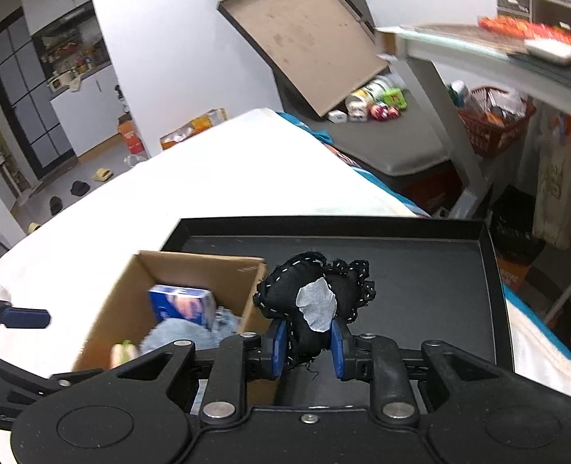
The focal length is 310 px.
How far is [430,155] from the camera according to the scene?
53.5 cm

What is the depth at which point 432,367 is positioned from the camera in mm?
74

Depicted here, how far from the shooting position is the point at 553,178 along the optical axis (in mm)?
403

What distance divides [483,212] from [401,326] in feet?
1.755

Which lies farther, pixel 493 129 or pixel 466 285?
pixel 493 129

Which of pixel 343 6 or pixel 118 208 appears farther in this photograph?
pixel 343 6

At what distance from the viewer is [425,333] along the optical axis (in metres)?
0.262

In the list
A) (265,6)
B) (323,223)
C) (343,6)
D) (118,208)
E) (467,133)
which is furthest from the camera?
(343,6)

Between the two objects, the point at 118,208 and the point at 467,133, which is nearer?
the point at 467,133

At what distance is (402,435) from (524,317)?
296 millimetres

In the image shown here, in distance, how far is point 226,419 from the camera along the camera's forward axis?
52 mm

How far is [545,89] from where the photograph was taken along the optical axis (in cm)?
16.8

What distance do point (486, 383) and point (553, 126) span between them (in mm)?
621

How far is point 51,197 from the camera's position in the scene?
2.045 meters

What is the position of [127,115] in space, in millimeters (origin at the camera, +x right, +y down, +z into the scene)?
(-1194, -877, 1953)

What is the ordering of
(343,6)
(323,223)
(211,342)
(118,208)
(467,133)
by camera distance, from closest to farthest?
(211,342) → (323,223) → (467,133) → (118,208) → (343,6)

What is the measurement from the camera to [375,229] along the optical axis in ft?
1.168

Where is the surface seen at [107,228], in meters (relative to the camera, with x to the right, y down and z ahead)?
(-0.369, -0.013, 0.555)

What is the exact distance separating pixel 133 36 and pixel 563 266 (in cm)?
192.2

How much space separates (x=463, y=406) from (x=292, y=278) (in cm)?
9.5

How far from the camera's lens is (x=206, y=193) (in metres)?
0.542

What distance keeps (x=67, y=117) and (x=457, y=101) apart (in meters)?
2.916

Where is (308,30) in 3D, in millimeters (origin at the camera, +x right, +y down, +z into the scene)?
(51, -557, 708)
